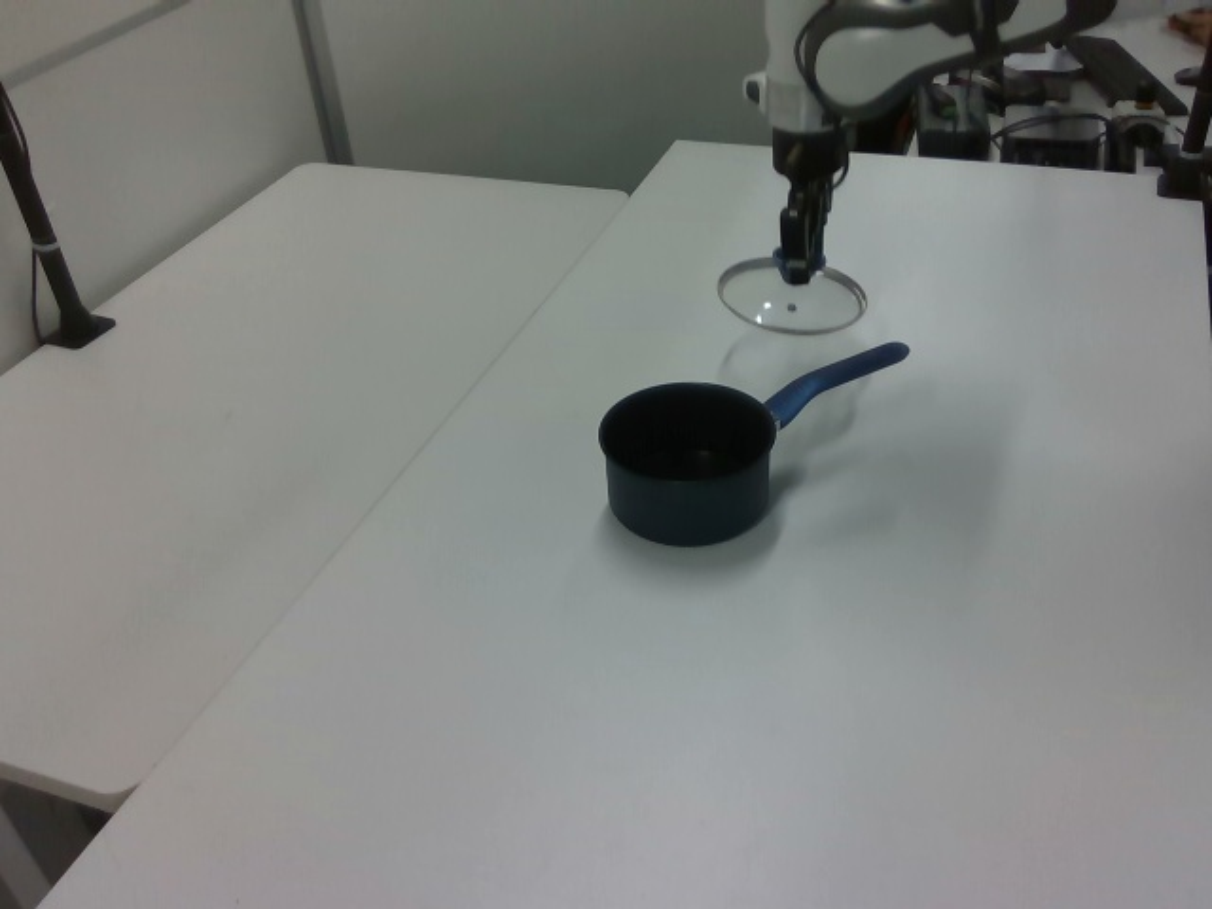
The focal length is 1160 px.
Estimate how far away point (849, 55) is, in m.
0.988
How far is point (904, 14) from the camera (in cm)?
96.5
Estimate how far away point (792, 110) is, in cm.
114.1
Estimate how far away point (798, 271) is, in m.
1.252
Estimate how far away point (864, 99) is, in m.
1.007
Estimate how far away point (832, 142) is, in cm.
116.6
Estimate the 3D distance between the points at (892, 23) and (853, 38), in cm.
3.4
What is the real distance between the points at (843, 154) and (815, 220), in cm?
7.3
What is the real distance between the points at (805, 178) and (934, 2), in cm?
25.7
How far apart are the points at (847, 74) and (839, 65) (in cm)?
1.0
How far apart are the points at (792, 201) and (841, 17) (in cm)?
24.0
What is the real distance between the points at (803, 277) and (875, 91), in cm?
28.2
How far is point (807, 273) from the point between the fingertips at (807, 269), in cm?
3.8
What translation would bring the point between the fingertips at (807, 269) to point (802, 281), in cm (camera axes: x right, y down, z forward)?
-1.2, 1.8, -3.6
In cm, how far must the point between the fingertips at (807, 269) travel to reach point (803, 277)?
4.4
